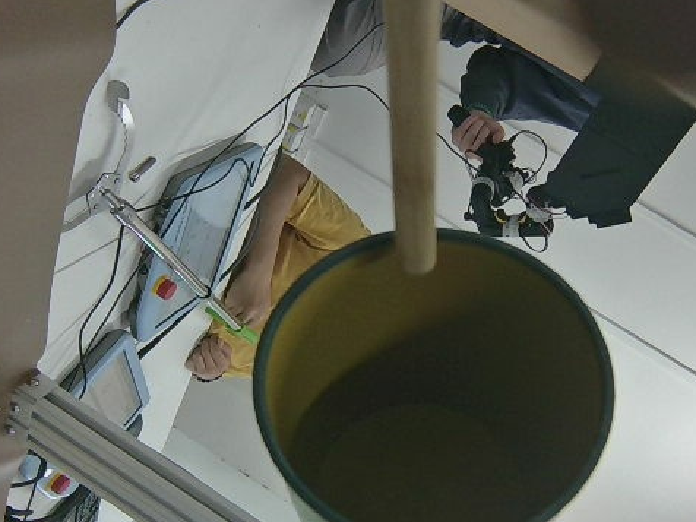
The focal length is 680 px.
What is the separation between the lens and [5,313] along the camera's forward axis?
0.525 meters

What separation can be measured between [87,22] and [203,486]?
0.367m

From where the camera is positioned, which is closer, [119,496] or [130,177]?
[119,496]

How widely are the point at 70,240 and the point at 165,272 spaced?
20.6cm

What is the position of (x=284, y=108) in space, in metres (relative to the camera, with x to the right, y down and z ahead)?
(-0.104, -0.250, 1.139)

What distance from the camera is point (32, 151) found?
45.2 centimetres

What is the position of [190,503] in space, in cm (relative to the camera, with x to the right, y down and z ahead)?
(-13.0, 20.2, 56.2)

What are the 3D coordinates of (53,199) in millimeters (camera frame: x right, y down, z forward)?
(-211, -44, 499)

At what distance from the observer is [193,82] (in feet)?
2.684

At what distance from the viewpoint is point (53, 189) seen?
1.617 ft

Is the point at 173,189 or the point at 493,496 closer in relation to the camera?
the point at 493,496

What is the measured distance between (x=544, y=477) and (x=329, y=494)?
0.199ft

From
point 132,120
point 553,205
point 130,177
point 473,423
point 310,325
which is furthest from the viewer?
point 553,205

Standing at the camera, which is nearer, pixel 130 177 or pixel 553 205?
pixel 130 177

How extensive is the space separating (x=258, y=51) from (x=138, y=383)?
578mm

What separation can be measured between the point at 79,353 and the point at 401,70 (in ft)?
2.800

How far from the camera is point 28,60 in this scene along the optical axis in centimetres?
40.1

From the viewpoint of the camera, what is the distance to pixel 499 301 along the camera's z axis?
6.75 inches

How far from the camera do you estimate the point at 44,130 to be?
1.475 ft

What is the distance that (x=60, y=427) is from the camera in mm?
594

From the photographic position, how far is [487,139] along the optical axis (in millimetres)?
1251

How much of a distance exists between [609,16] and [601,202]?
3.111ft

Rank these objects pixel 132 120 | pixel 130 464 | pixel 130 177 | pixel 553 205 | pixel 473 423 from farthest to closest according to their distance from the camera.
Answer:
pixel 553 205, pixel 130 177, pixel 132 120, pixel 130 464, pixel 473 423
